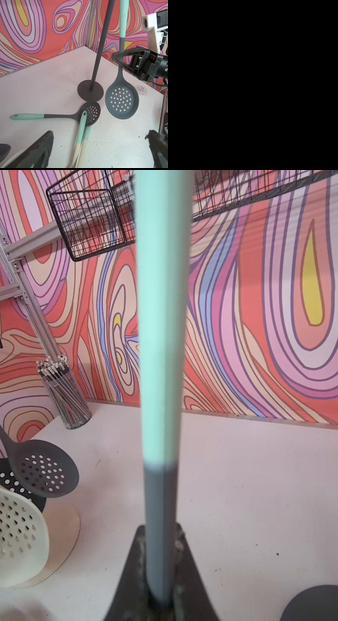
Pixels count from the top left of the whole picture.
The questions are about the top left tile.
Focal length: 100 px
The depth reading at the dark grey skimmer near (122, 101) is 28 cm.
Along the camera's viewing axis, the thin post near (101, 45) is 34 cm out.
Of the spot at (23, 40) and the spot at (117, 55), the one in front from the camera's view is the spot at (117, 55).
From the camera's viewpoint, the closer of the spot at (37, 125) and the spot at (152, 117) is the spot at (37, 125).
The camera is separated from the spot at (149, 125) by 42 cm.
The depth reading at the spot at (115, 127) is 41 cm.
